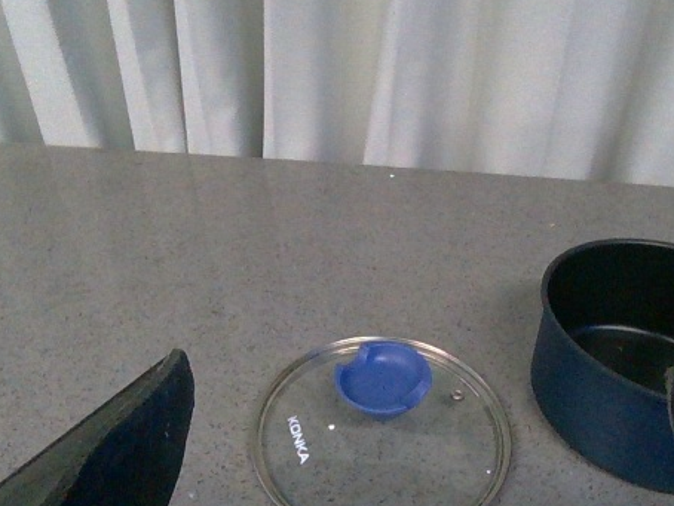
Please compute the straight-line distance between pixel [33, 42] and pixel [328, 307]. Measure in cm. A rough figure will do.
51 cm.

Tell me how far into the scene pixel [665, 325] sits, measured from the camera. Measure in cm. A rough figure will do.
45 cm.

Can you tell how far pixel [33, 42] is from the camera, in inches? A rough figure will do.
28 in.

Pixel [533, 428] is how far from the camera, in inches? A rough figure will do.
15 in.

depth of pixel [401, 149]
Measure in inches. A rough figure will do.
29 in.

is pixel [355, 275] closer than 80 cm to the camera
Yes.

